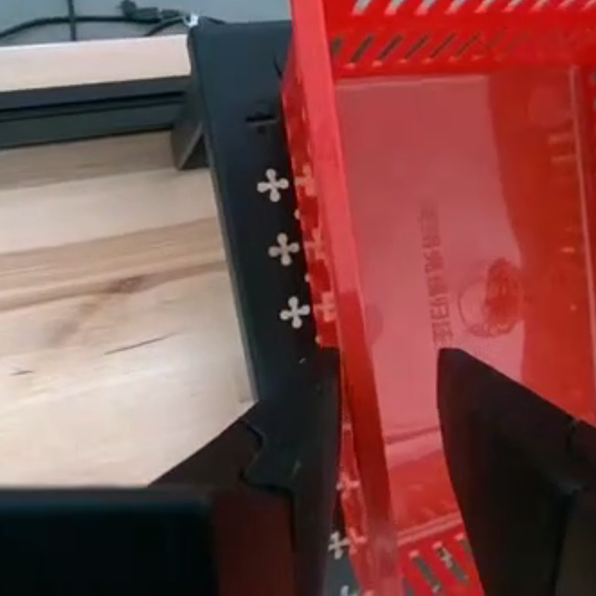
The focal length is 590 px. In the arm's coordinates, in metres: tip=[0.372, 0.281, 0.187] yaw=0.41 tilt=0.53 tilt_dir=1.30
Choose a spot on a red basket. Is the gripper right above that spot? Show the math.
Red basket: pixel (548, 98)
Spot straight below the gripper: (231, 335)
Offset right in the image ≈ 0.070 m
Offset up in the image ≈ 0.076 m
Image right, in the arm's axes = (cos(yaw), sin(yaw)) = (cos(0.41), sin(0.41)) = (0.917, 0.399)
Image up, in the arm's axes = (-sin(yaw), cos(yaw)) = (-0.399, 0.917)
Move = offset right · image right + offset up · image up = 0.070 · (0.917, 0.399) + 0.076 · (-0.399, 0.917) = (0.034, 0.098) m
Target = tip + move = (0.372, 0.281) + (0.034, 0.098) = (0.406, 0.379) m
Distance to move = √(0.034² + 0.098²) = 0.104 m
Lined up (within 0.02 m)? 0.104 ≥ 0.02, so no
